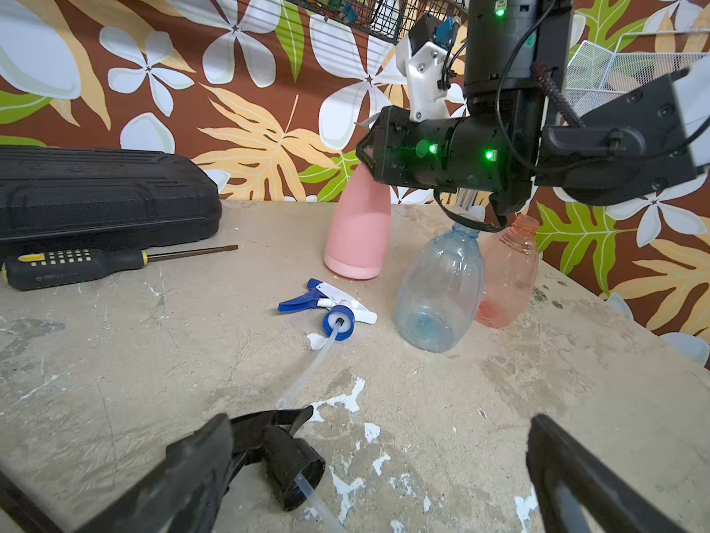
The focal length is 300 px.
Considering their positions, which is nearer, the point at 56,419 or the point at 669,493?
the point at 56,419

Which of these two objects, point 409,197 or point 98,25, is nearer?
point 98,25

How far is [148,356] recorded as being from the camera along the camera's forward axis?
0.256 meters

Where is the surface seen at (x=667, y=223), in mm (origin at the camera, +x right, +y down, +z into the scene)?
(553, -72, 478)

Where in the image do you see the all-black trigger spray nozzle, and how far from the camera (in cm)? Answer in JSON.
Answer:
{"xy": [279, 456], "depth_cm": 18.8}

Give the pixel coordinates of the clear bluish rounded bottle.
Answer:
(440, 286)

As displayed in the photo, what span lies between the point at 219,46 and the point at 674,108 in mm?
517

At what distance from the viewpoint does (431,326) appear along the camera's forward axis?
1.002 ft

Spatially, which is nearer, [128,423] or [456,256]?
[128,423]

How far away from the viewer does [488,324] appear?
1.255 feet

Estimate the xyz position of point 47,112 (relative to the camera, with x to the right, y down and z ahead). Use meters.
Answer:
(-0.383, -0.181, 0.407)

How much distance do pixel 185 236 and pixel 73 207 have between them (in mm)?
100

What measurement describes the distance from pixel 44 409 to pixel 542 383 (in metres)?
0.428

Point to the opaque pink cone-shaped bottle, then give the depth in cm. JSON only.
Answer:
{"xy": [357, 231], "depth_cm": 36.5}

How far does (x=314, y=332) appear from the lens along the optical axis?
31.3cm

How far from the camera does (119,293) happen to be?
11.93 inches

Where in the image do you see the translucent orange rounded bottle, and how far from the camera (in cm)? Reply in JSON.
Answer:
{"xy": [508, 272], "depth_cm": 35.6}

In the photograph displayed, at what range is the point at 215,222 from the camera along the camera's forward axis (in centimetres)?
40.2

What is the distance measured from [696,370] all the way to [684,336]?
104 mm

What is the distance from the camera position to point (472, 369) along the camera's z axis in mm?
317

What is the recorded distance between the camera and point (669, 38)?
452mm
